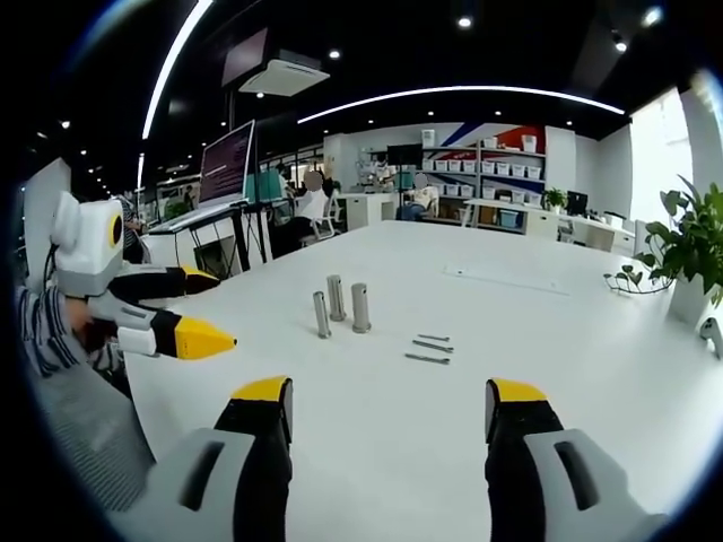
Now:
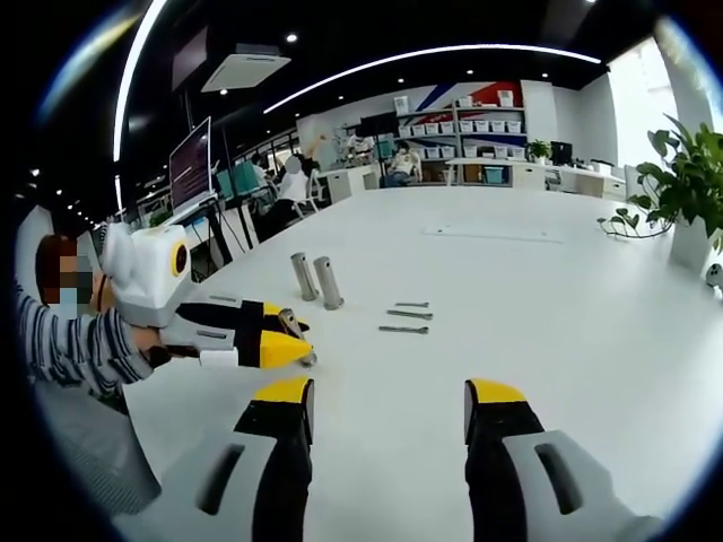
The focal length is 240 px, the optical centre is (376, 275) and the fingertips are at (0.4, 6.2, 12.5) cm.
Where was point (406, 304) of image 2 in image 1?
[428, 337]
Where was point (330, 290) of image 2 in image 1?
[361, 315]
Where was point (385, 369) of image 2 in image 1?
[410, 392]
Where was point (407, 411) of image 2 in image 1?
[429, 429]
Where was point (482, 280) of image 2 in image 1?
[497, 322]
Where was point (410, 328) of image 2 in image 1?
[433, 358]
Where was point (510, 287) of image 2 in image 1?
[520, 331]
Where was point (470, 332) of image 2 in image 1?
[485, 367]
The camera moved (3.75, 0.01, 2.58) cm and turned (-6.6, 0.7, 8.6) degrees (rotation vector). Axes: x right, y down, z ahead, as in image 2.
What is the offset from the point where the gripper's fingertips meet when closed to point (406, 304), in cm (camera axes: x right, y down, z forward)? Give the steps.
Match in image 1: (428, 337)
Lens distortion: too large to triangulate
Estimated depth ≈ 28.0 cm
Right of the camera = (x − centre x) × depth ÷ focal length = (406 − 376) × 28.0 ÷ 240 = 3.5 cm
Down from the camera = (y − centre y) × depth ÷ focal length = (304 − 275) × 28.0 ÷ 240 = 3.4 cm
From the fingertips = (right, down, depth) − fingertips = (3.5, 3.4, 28.0) − (0.4, 6.2, 12.5) = (3.1, -2.8, 15.5) cm
Between the fingers? no
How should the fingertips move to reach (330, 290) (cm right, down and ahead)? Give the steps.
Match in image 1: (361, 315)
Lens distortion: small
Without the rotation = (361, 315) rotated by (6.6, -0.7, -8.6) degrees = (362, 289)
Parallax in x = 362 − 330 = 32 px
Pixels from centre = 362 − 376 = -14 px
Depth = (focal length × move right − pixels from centre × move ahead) ÷ parallax = (240 × 3.75 − (-14) × 2.58) ÷ 32 = (900 − (-36.12)) ÷ 32 = 936.12 ÷ 32 = 29.3 cm
Right of the camera = (x − centre x) × depth ÷ focal length = (330 − 376) × 29.3 ÷ 240 = -5.6 cm
Down from the camera = (y − centre y) × depth ÷ focal length = (290 − 275) × 29.3 ÷ 240 = 1.8 cm
From the fingertips = (right, down, depth) − fingertips = (-5.6, 1.8, 29.3) − (0.4, 6.2, 12.5) = (-6.0, -4.4, 16.8) cm
Between the fingers? no
